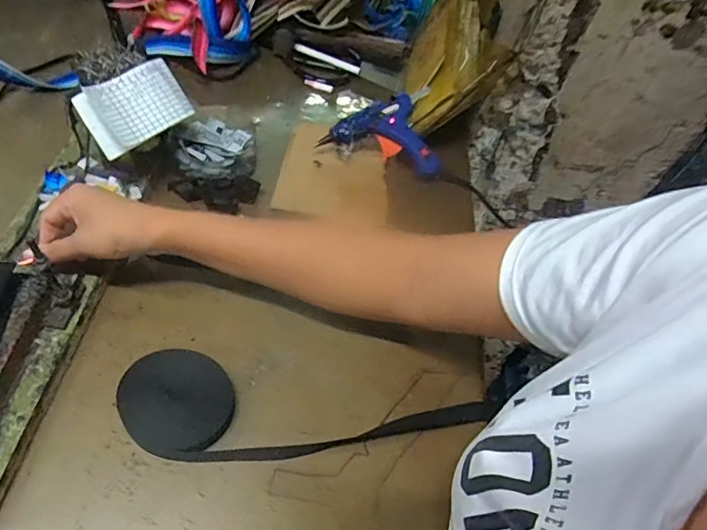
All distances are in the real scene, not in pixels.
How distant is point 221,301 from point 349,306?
0.129 metres

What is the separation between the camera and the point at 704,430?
19.8 cm

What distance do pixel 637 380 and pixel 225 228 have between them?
0.294m

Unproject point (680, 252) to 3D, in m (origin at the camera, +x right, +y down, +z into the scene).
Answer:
(0.145, -0.004, 0.244)

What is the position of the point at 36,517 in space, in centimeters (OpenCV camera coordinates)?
(-21.9, 17.4, 29.8)

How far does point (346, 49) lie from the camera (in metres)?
0.756

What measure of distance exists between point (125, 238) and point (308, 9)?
0.530 metres

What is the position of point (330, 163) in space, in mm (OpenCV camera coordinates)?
(-31, -118, 600)

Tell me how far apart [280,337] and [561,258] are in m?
0.239

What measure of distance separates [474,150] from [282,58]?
314 mm

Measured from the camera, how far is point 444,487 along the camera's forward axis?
36.9cm

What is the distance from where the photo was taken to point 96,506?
31.1 cm

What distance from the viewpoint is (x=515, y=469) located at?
0.254 metres

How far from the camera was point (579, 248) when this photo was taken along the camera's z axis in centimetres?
29.1

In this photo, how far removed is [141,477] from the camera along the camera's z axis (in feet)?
1.086

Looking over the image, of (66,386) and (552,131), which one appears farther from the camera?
(552,131)

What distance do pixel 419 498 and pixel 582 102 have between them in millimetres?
442

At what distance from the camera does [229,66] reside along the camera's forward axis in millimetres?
713

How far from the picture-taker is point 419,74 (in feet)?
2.240

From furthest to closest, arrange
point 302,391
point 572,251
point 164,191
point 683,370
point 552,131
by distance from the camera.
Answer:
1. point 552,131
2. point 164,191
3. point 302,391
4. point 572,251
5. point 683,370

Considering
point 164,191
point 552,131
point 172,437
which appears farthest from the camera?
point 552,131

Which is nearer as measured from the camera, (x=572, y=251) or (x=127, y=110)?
(x=572, y=251)

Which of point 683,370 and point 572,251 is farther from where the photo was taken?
point 572,251
